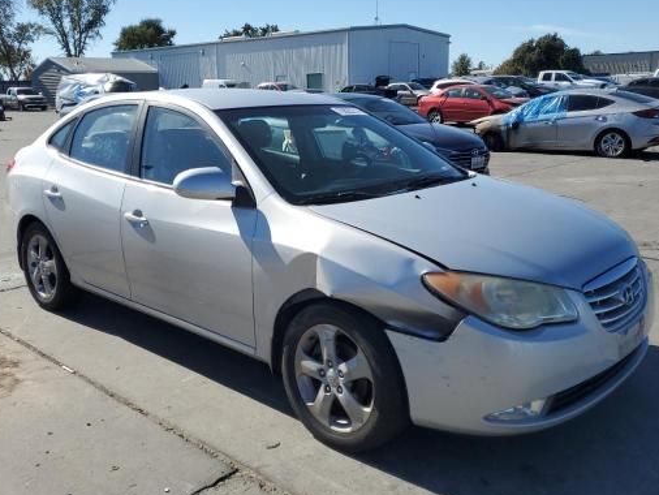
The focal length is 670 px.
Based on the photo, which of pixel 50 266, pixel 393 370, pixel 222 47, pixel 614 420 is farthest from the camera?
pixel 222 47

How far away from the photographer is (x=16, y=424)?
347 centimetres

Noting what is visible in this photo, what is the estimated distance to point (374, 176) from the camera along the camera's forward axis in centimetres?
381

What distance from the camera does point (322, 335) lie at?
10.1ft

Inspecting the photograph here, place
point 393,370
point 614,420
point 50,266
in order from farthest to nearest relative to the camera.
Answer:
point 50,266 → point 614,420 → point 393,370

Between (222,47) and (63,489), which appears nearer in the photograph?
(63,489)

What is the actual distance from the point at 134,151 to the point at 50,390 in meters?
1.49

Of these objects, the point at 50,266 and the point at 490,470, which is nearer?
the point at 490,470

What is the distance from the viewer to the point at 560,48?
2552 inches

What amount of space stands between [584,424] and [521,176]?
29.9 feet

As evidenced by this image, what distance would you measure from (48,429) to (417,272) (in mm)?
2068

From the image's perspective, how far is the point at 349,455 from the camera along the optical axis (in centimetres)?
311

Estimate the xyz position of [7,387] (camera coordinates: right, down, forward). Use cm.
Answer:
(-188, 81, 387)

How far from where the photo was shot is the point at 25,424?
3.46m

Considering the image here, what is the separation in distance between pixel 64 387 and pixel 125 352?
54cm

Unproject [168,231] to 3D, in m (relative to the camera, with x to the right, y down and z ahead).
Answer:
(-0.90, -0.09, 3.71)

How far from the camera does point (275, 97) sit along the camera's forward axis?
432 centimetres

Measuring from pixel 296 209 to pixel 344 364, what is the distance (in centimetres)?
77

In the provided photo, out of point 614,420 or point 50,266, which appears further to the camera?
point 50,266

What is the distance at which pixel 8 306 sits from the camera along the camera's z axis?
5.23 metres

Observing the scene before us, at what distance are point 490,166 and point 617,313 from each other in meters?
10.9

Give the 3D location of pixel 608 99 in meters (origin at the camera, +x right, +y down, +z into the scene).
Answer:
(5.88, -3.12, 14.16)

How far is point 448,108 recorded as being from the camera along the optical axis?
70.2 ft
